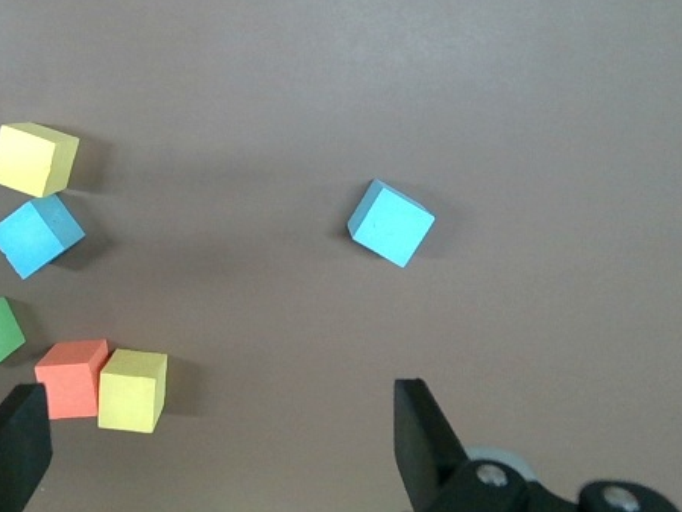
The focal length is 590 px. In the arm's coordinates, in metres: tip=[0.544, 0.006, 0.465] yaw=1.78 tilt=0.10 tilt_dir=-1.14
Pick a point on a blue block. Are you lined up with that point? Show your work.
Blue block: pixel (391, 225)
Spot straight below the gripper: (289, 170)
Offset right in the picture ~ 0.099 m
Offset up in the picture ~ -0.045 m
Picture right, in the arm's axes = (cos(yaw), sin(yaw)) = (cos(1.78), sin(1.78)) = (-0.208, 0.978)
Picture up, in the arm's axes = (-sin(yaw), cos(yaw)) = (-0.978, -0.208)
Move = offset right * picture right + offset up * picture up = 0.099 * (-0.208, 0.978) + (-0.045) * (-0.978, -0.208) = (0.023, 0.106) m
Goal = tip + move = (0.544, 0.006) + (0.023, 0.106) = (0.567, 0.112) m
Distance to move = sqrt(0.023**2 + 0.106**2) = 0.108 m
Lined up (within 0.02 m)? 0.108 >= 0.02, so no
